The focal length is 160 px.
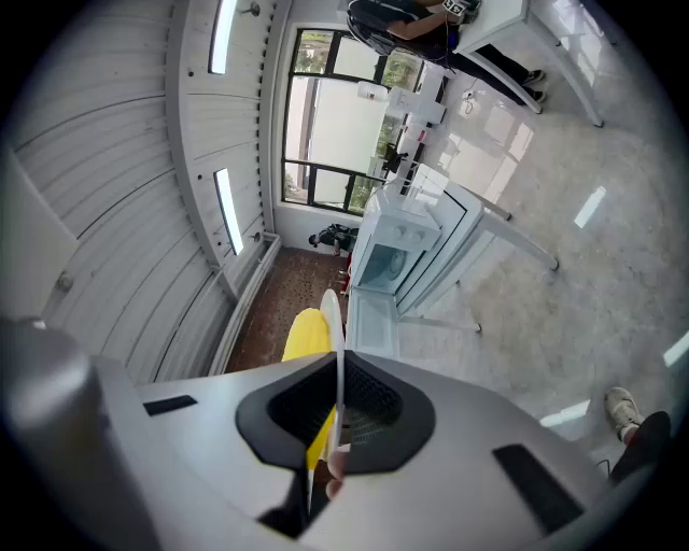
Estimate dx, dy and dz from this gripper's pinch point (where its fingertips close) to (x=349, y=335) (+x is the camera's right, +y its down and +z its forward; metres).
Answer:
(0.031, 0.213, 0.573)

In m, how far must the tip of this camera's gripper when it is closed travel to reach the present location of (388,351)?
0.65

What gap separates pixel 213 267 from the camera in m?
1.99

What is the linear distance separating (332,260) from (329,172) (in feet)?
6.73

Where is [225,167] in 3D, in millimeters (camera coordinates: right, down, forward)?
(-1666, -1505, 1746)

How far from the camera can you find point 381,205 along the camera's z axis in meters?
0.55

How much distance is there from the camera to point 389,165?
95.02 inches

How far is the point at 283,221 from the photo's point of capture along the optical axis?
3.63m

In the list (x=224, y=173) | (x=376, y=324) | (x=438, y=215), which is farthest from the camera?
(x=224, y=173)

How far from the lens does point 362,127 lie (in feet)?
7.73

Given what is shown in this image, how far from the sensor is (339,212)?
11.798 ft

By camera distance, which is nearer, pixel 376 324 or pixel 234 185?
pixel 376 324

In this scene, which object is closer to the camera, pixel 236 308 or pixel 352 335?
pixel 352 335

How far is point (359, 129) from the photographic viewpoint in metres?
2.39

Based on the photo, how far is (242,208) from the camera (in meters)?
2.54

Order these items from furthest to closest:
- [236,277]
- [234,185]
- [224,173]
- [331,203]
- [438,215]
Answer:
[331,203] > [236,277] > [234,185] > [224,173] > [438,215]

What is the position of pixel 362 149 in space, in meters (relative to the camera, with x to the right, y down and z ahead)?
(0.351, -2.393, 2.655)

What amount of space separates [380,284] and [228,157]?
8.695 feet

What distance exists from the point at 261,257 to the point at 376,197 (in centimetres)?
384.9

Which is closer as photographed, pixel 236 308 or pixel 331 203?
pixel 236 308

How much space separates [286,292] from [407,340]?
2.48 meters

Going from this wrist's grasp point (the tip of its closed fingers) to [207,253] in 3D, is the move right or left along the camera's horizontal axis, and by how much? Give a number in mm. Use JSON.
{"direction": "left", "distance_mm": 1836}

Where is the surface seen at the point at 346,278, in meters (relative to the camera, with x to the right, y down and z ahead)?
(0.049, 0.094, 3.568)

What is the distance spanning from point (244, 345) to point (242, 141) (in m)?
3.36

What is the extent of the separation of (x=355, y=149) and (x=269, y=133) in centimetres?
160.5

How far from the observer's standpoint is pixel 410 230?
1.750 ft

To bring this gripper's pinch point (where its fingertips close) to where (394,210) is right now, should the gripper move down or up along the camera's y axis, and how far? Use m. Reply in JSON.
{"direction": "up", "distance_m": 0.282}
